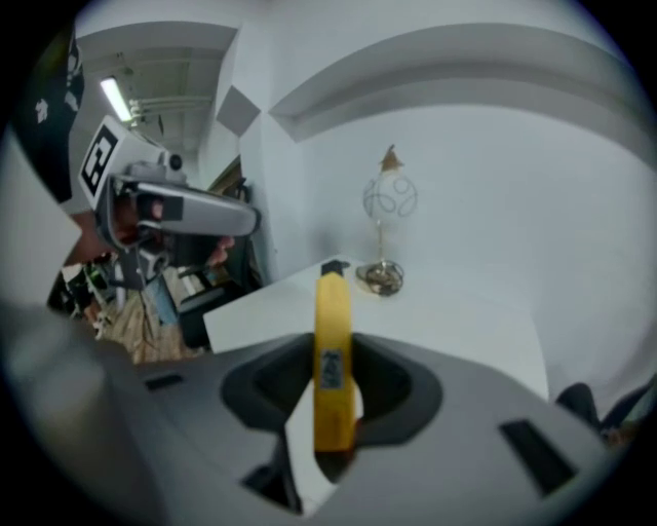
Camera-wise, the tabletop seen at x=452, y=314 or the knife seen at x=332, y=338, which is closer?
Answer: The knife
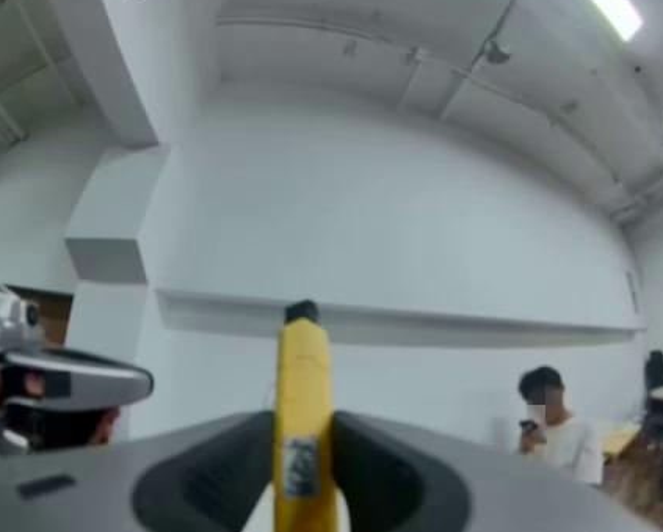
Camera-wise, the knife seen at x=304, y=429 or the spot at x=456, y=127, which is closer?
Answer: The knife seen at x=304, y=429
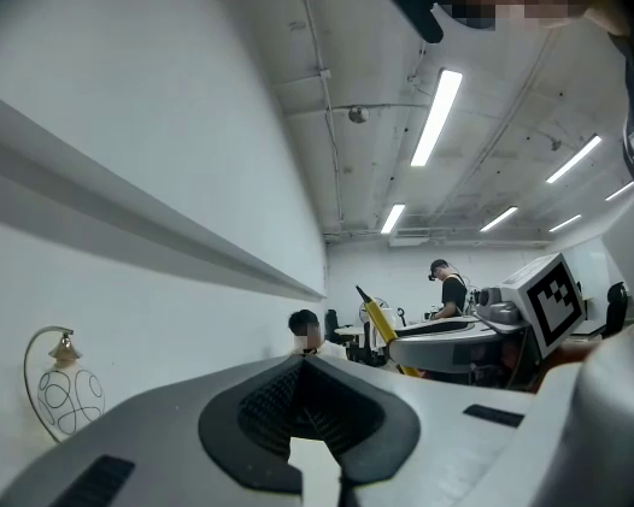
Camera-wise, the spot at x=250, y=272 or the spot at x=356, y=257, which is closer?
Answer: The spot at x=250, y=272
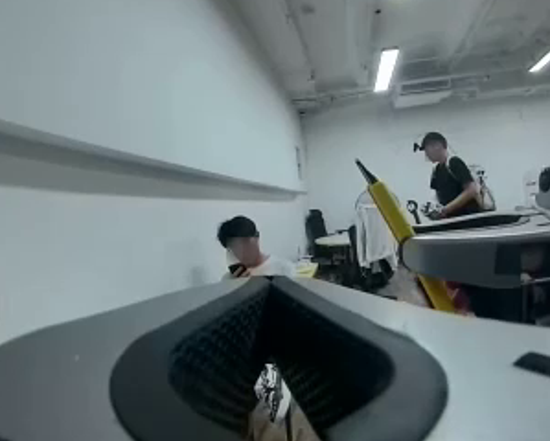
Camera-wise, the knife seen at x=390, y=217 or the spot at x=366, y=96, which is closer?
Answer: The knife seen at x=390, y=217
